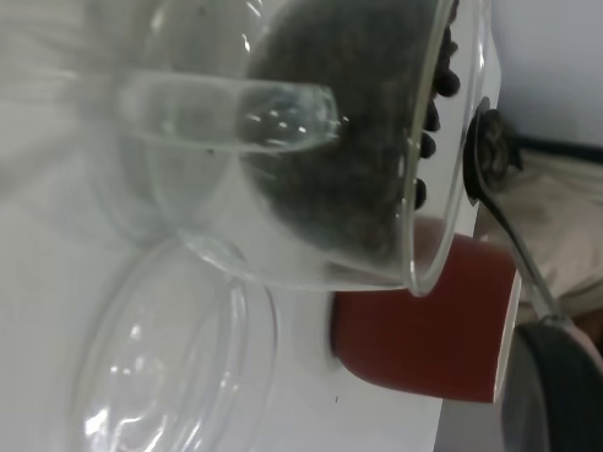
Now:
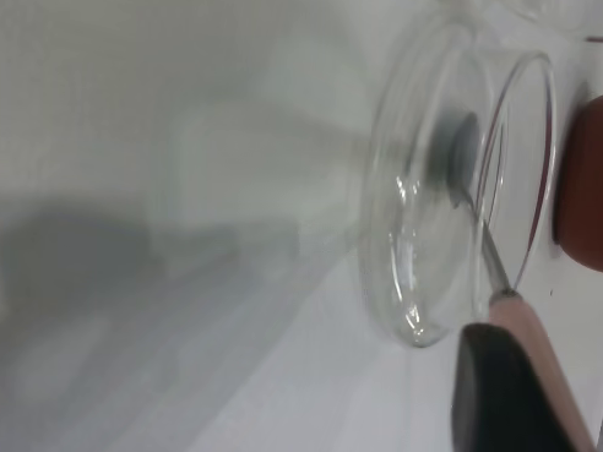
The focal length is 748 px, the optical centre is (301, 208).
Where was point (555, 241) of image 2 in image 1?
[334, 354]
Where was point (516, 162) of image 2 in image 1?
[274, 313]
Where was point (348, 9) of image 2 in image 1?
[25, 289]
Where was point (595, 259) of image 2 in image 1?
[365, 377]
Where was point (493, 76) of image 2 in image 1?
[233, 259]
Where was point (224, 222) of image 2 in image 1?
out of view
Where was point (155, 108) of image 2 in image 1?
out of view
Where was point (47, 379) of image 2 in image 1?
out of view
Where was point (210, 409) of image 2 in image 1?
out of view
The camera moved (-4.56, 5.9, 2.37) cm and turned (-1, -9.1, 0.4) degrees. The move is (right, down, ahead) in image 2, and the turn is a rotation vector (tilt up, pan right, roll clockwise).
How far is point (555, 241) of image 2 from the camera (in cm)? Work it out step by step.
Same point in image 1: (334, 354)
Lens distortion: small
Corrected for the turn = (334, 354) rotated by (1, 9.1, -0.4) degrees = (456, 343)
Parallax in y = 343 − 241 = 102 px
Pixels from centre = 343 − 208 = 135 px
Depth = (focal length × move down − pixels from centre × move ahead) ÷ parallax = (748 × 5.9 − 135 × 2.37) ÷ 102 = (4413.2 − 319.95) ÷ 102 = 4093.25 ÷ 102 = 40.1 cm
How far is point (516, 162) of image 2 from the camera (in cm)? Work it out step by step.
Same point in image 1: (274, 313)
Lens distortion: small
Corrected for the turn = (274, 313) rotated by (1, 9.1, -0.4) degrees = (394, 300)
Parallax in y = 300 − 162 = 138 px
Pixels from centre = 300 − 208 = 92 px
Depth = (focal length × move down − pixels from centre × move ahead) ÷ parallax = (748 × 5.9 − 92 × 2.37) ÷ 138 = (4413.2 − 218.04) ÷ 138 = 4195.16 ÷ 138 = 30.4 cm
